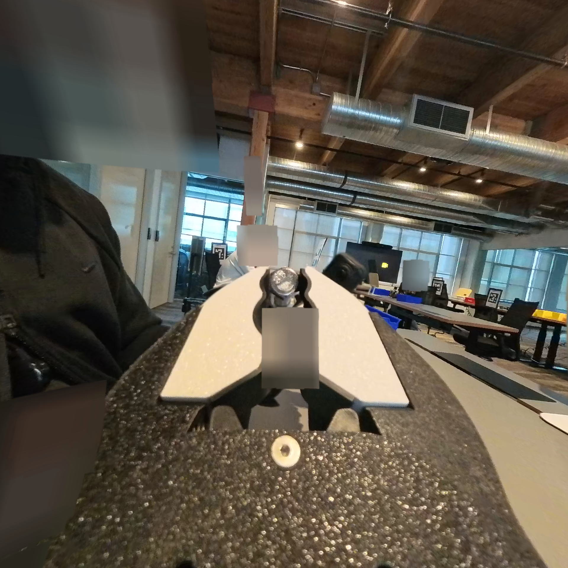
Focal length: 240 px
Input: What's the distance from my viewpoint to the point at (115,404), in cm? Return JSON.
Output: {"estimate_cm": 6.0}
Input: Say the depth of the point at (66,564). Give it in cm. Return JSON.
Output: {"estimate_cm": 3.6}
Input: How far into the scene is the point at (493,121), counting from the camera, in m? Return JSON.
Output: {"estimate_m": 3.202}
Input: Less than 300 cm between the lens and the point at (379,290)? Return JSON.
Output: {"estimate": false}
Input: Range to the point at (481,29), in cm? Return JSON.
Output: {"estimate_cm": 217.6}
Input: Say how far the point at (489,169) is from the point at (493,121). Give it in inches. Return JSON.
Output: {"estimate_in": 54.3}
